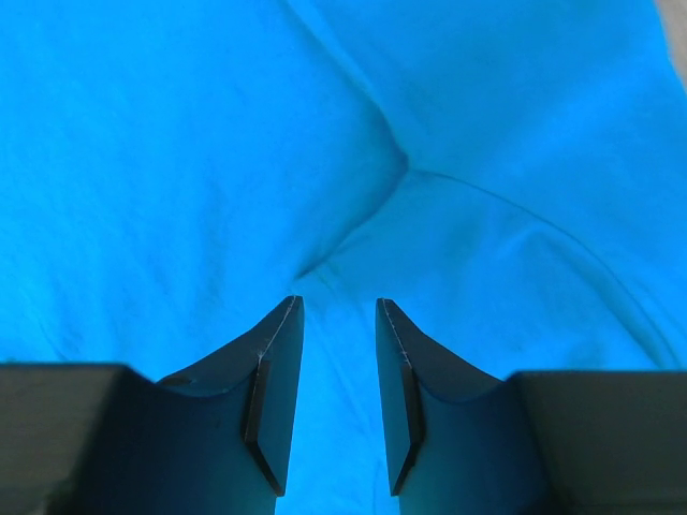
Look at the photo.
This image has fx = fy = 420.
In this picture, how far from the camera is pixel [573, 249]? 187 millimeters
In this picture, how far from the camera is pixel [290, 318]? 121 millimeters
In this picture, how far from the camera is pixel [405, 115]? 167 millimeters
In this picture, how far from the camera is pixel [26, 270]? 184 millimeters
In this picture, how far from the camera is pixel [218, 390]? 66 millimeters
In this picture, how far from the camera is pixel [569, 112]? 168 millimeters
